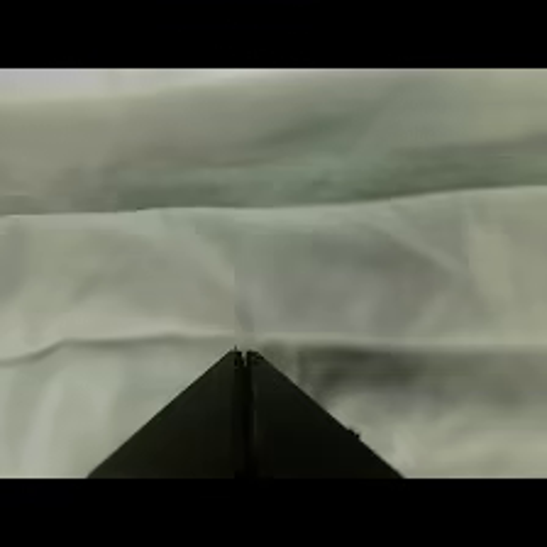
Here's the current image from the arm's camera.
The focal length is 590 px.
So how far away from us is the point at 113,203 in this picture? 0.23 m
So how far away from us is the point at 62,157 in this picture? 0.21 m
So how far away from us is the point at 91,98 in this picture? 0.22 m
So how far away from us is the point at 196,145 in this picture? 0.24 m
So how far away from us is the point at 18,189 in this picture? 0.21 m
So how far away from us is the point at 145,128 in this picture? 0.23 m
